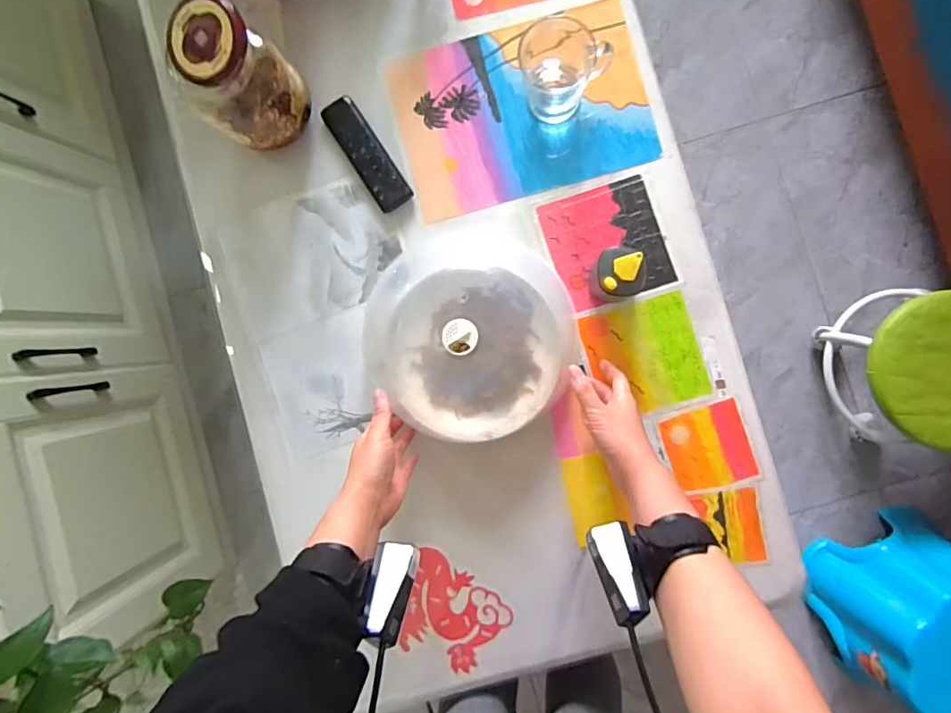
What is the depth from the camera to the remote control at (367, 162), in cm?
62.4
